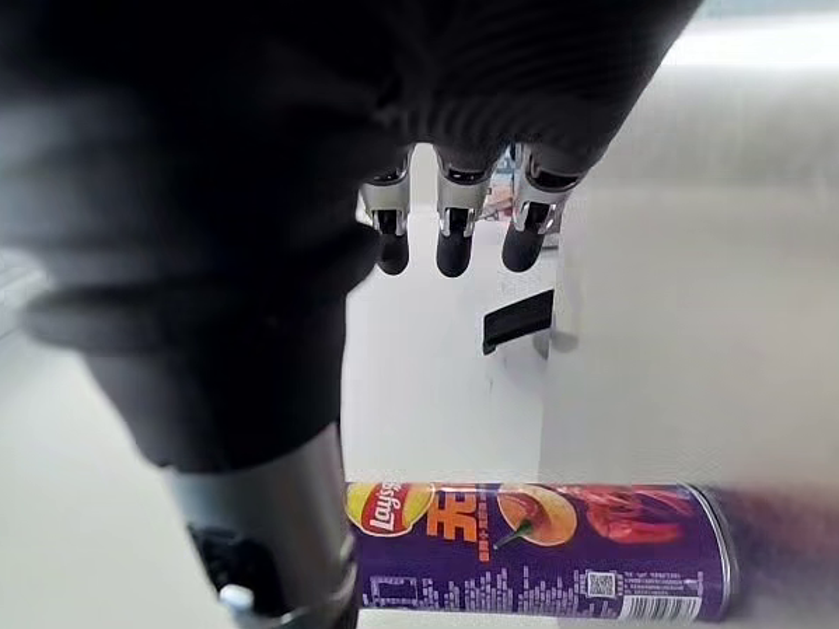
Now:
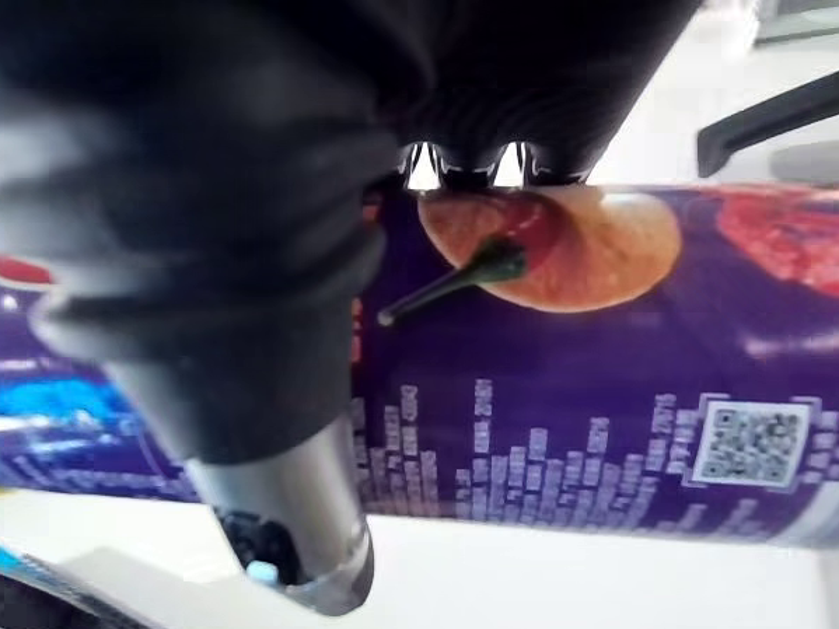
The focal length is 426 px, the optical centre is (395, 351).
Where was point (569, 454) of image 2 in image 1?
moved
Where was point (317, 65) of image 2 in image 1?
on the gripper
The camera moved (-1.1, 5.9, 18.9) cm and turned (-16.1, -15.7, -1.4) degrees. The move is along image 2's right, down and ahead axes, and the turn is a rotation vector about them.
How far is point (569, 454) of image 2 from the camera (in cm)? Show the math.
Match in image 1: it moved, so can't triangulate
Depth ≈ 7.9 cm
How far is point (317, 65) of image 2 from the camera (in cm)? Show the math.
Match in image 1: it moves with the camera, so can't triangulate
Depth ≈ 4.4 cm
